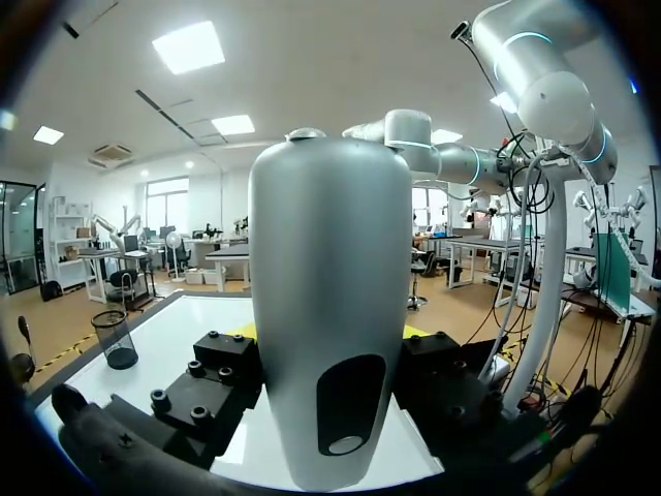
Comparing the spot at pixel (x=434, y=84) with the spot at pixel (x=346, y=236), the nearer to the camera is the spot at pixel (x=346, y=236).
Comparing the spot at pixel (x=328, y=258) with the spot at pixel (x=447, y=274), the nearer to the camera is the spot at pixel (x=328, y=258).
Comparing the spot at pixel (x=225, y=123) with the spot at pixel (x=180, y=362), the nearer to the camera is the spot at pixel (x=180, y=362).
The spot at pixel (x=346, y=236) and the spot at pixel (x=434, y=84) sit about 2811 mm from each other.
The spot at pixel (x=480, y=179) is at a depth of 508 mm.
